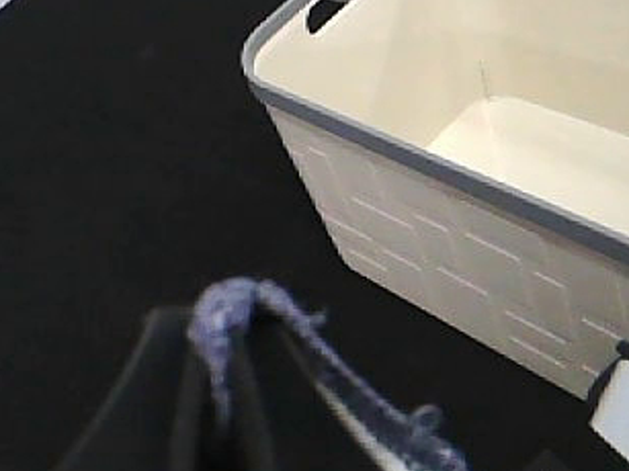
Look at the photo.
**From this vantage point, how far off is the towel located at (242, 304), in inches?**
4.7 in

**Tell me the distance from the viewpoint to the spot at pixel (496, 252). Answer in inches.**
21.1 in

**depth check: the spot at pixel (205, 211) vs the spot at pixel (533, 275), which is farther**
The spot at pixel (205, 211)

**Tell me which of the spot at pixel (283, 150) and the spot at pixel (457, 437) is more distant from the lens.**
The spot at pixel (283, 150)

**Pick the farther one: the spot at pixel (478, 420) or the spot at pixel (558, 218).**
The spot at pixel (478, 420)

